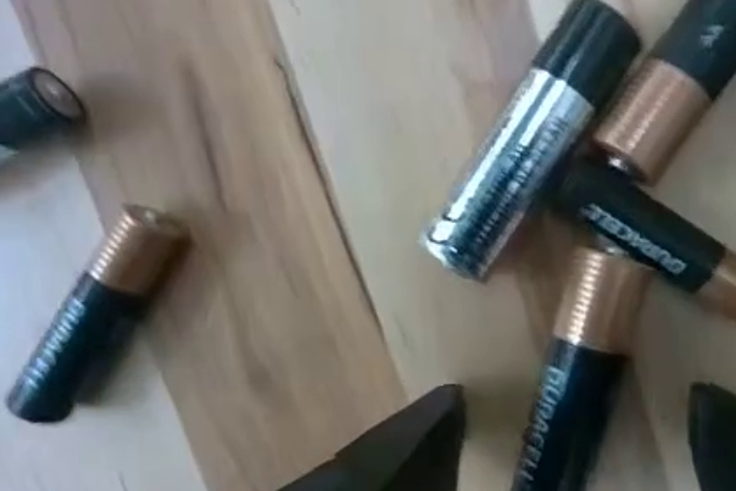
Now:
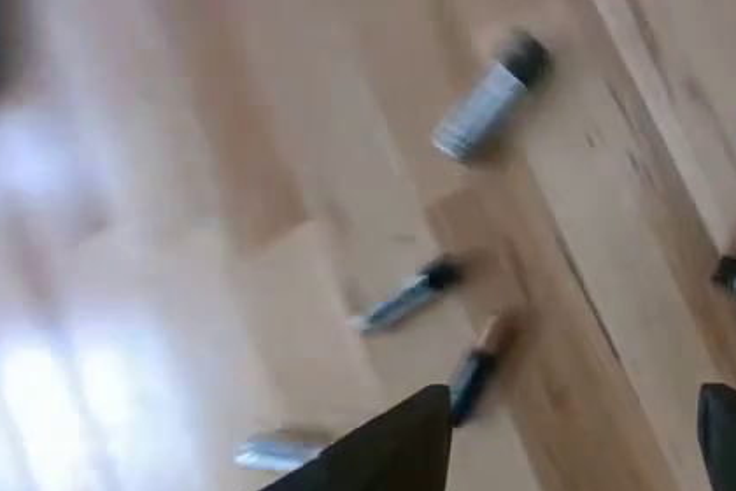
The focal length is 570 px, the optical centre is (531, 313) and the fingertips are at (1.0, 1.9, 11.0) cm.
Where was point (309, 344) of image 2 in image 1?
out of view
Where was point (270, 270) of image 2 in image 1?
out of view
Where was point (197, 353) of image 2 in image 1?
out of view
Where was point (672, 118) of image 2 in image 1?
out of view
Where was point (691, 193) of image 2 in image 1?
[536, 31]
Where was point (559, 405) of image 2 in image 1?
[265, 385]
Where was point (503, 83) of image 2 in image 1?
out of view
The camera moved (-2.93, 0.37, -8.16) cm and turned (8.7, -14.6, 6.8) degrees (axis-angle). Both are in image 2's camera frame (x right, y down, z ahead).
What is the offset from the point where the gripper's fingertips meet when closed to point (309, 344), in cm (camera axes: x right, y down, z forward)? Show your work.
In image 1: out of view, so can't triangulate
Depth ~ 21.9 cm
Right of the camera = (x - centre x) * depth / focal length = (309 - 531) * 21.9 / 570 = -8.5 cm
Down from the camera = (y - centre y) * depth / focal length = (344 - 313) * 21.9 / 570 = 1.2 cm
From the fingertips = (right, down, depth) - fingertips = (-8.5, 1.2, 21.9) - (1.0, 1.9, 11.0) = (-9.5, -0.7, 10.9) cm
Between the fingers? no
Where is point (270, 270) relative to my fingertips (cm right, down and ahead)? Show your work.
In image 1: out of view, so can't triangulate
Depth ~ 22.4 cm
Right of the camera = (x - centre x) * depth / focal length = (270 - 531) * 22.4 / 570 = -10.3 cm
Down from the camera = (y - centre y) * depth / focal length = (270 - 313) * 22.4 / 570 = -1.7 cm
From the fingertips = (right, down, depth) - fingertips = (-10.3, -1.7, 22.4) - (1.0, 1.9, 11.0) = (-11.3, -3.6, 11.4) cm
Between the fingers? no
